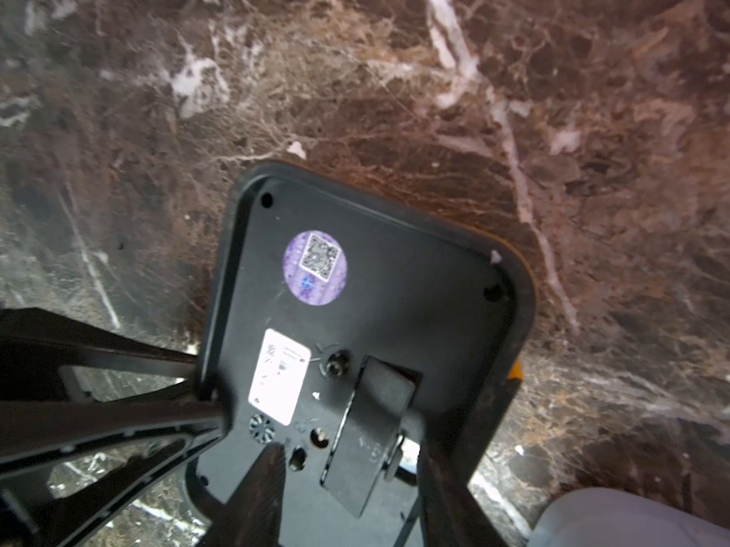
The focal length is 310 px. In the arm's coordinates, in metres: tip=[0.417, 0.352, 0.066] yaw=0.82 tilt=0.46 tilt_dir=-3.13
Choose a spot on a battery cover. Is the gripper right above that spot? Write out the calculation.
Battery cover: at (369, 425)
Going straight down, the gripper lands at: (361, 432)
Error right in the image ≈ 0.003 m
Error up in the image ≈ 0.003 m
Image right, in the arm's axes = (cos(yaw), sin(yaw)) = (cos(0.82), sin(0.82)) = (0.682, 0.731)
Image up, in the arm's axes = (-sin(yaw), cos(yaw)) = (-0.731, 0.682)
Move = error right · image right + error up · image up = 0.003 · (0.682, 0.731) + 0.003 · (-0.731, 0.682) = (0.000, 0.004) m
New position = tip + move = (0.417, 0.352) + (0.000, 0.004) = (0.417, 0.356) m
Length of the move = √(0.000² + 0.004²) = 0.004 m
Lined up (within 0.02 m)? 0.004 < 0.02, so yes
